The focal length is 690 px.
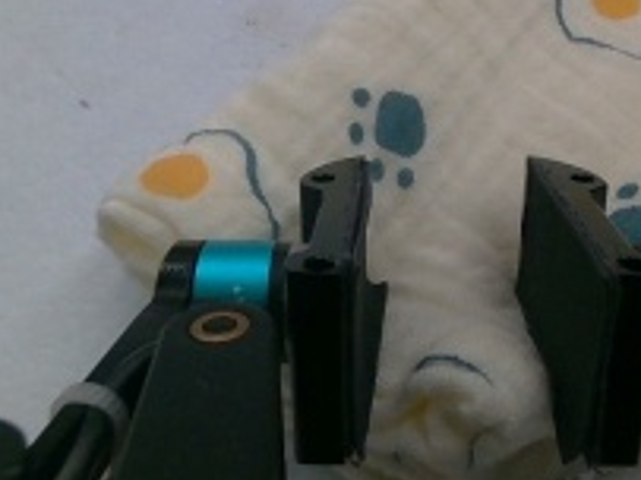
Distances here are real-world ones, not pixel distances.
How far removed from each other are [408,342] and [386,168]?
0.03 metres

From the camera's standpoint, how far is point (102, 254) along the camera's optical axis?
125mm

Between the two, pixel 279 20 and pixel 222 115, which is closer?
pixel 222 115

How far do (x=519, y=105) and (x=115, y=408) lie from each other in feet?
0.27

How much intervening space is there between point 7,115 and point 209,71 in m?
0.04

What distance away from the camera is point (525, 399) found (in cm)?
8.2

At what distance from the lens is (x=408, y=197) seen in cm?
10.4

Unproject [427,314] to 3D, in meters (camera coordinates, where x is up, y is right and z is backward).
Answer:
(-0.010, 0.015, -0.092)

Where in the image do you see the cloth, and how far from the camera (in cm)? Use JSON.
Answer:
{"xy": [532, 45], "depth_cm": 12.3}

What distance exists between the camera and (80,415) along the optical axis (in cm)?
6.7

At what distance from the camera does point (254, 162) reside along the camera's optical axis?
10.5 centimetres

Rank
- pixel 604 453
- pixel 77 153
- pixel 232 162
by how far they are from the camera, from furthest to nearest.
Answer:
pixel 77 153, pixel 232 162, pixel 604 453

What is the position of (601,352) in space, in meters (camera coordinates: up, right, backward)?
(-0.012, 0.029, -0.070)

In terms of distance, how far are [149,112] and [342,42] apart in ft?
0.14

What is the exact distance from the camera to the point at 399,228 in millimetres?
101

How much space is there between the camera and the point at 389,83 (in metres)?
0.12

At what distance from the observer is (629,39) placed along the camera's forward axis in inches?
4.77
